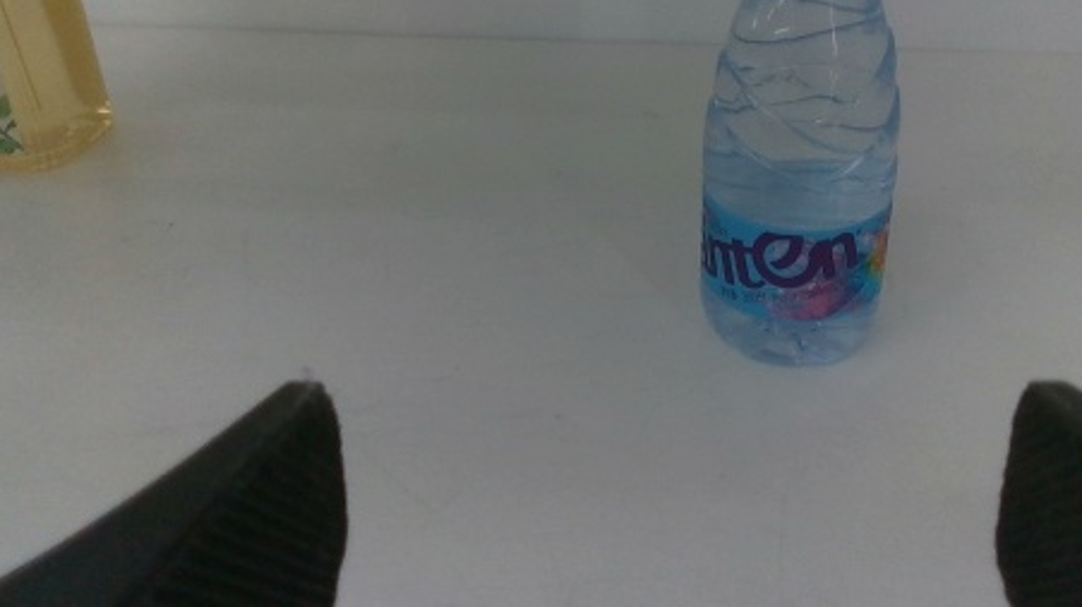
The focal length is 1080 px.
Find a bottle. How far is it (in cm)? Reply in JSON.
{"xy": [800, 161], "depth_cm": 34.4}
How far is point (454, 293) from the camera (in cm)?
42.2
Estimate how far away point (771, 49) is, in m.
0.334
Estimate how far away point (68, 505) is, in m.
0.328
